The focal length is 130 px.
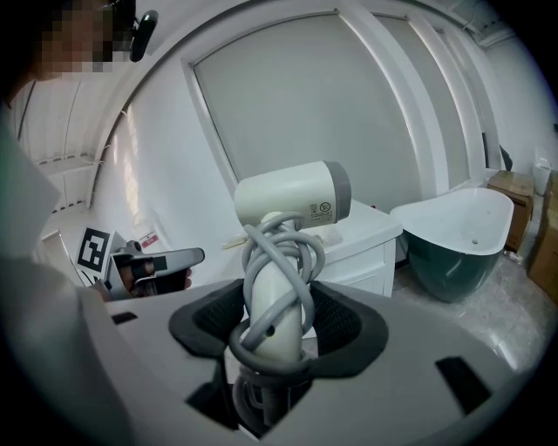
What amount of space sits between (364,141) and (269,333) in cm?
122.6

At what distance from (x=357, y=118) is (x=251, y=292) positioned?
1.262 m

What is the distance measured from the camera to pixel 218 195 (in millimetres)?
954

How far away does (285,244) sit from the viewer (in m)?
0.104

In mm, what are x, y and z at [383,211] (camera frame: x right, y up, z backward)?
(924, 66, -968)

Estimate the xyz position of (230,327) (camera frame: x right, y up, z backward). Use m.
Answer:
(-0.035, -0.084, -0.081)

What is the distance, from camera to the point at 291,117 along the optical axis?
846 millimetres

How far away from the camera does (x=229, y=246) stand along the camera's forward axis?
94.9 centimetres

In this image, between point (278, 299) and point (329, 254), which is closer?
point (278, 299)

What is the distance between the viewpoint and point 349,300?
65 millimetres

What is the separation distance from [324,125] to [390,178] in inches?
27.09

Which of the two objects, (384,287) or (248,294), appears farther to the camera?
(384,287)

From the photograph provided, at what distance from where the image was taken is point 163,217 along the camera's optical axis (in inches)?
44.08

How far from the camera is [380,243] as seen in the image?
0.413 m

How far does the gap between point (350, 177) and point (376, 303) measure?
1078mm

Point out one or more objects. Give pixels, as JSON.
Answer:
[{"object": "dryer", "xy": [292, 199]}]

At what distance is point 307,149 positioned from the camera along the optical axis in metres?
0.907

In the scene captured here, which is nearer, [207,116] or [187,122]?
[187,122]
